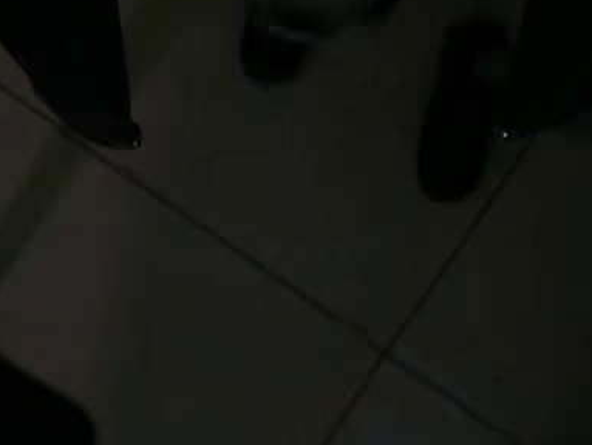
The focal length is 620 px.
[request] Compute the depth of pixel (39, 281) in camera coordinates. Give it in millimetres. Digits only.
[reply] 638
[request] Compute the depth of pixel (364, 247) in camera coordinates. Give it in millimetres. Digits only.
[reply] 662
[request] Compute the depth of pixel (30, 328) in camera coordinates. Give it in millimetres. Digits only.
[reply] 641
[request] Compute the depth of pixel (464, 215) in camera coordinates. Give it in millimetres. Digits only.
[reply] 667
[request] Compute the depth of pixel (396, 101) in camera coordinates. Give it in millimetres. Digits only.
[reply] 652
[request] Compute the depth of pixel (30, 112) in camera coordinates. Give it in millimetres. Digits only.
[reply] 628
